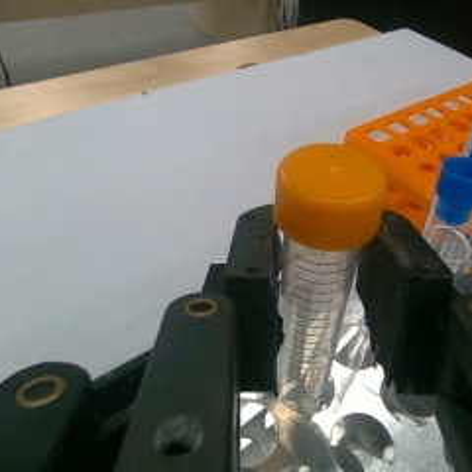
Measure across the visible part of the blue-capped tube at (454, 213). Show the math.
True size ~ 1.3 cm
Edge pixels: (431, 207), (471, 218)
Apparent size = sqrt((471 - 431)**2 + (218 - 207)**2) = 41 px
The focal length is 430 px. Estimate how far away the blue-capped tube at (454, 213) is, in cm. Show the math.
Distance = focal length * true size / apparent size = 430 * 1.3 / 41 = 13.6 cm
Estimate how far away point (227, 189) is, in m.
0.304
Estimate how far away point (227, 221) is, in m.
0.282
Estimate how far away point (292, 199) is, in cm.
8.4
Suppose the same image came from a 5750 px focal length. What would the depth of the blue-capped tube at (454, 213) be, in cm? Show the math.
Distance = focal length * true size / apparent size = 5750 * 1.3 / 41 = 182.3 cm
